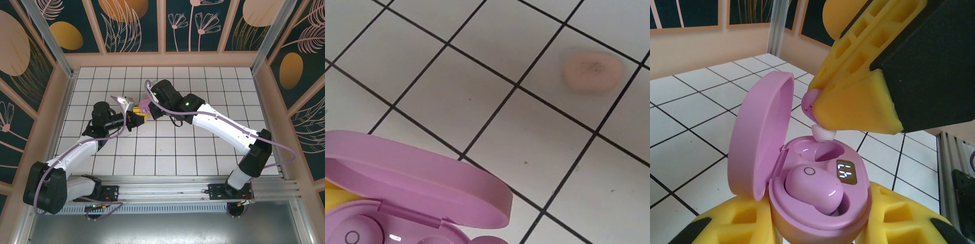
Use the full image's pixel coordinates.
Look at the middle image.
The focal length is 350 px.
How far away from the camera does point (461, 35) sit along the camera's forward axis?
0.425 metres

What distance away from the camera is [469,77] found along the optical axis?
401 millimetres

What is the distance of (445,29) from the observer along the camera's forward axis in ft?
1.409

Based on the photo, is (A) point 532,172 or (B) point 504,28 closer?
(A) point 532,172

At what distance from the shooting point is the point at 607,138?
36.5 cm

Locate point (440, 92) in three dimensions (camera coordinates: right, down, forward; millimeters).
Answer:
(-52, -33, 396)

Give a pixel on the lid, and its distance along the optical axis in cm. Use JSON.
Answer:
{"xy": [417, 177], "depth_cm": 8.4}

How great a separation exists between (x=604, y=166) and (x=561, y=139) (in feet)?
0.168

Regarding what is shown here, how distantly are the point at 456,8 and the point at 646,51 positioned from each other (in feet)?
0.757

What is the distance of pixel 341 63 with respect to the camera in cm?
41.7

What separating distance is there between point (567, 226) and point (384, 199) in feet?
0.835

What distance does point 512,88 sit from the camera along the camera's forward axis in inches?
15.48

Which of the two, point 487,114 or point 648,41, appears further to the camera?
point 648,41

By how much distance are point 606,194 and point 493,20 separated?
0.241 meters

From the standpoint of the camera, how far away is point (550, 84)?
39.3 cm

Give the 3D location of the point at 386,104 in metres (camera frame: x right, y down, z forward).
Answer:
(-0.114, -0.019, 0.393)

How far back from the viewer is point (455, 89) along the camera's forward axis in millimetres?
396

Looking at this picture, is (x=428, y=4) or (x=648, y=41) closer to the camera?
(x=648, y=41)
